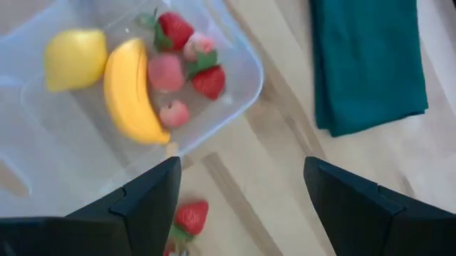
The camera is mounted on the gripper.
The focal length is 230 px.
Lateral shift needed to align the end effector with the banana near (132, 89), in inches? left: 3.6 inches
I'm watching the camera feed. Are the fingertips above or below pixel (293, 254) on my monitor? above
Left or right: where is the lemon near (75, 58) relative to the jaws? left
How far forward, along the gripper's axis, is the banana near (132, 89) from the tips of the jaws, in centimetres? about 9.7 centimetres
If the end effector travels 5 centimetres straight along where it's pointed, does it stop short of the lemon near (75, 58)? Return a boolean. true
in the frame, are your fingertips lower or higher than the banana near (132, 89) lower
